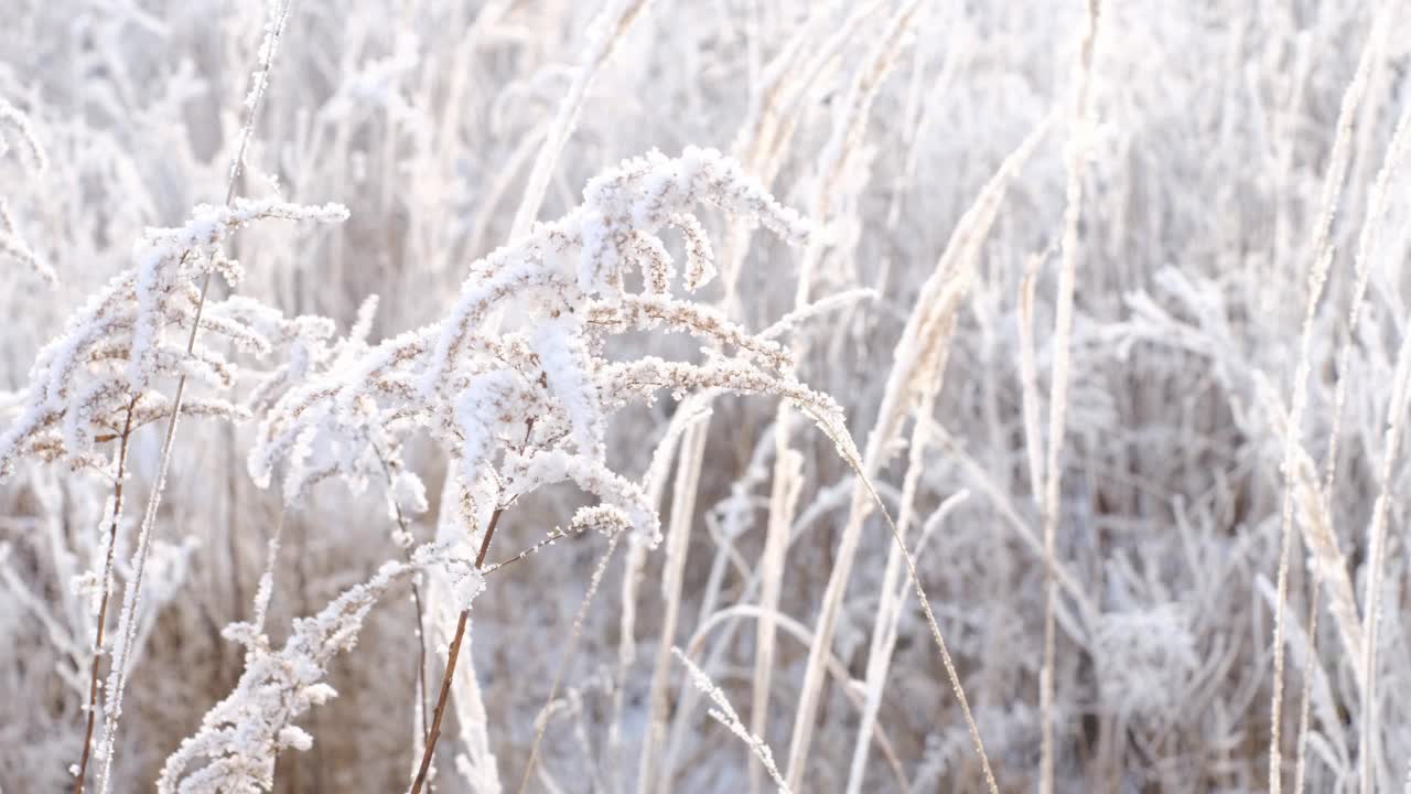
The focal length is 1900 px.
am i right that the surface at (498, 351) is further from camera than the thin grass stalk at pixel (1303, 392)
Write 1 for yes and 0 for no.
0
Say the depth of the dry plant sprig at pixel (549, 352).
0.719 meters
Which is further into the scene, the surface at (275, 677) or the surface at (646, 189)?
the surface at (275, 677)
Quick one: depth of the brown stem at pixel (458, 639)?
0.819 meters
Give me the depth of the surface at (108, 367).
0.832 meters
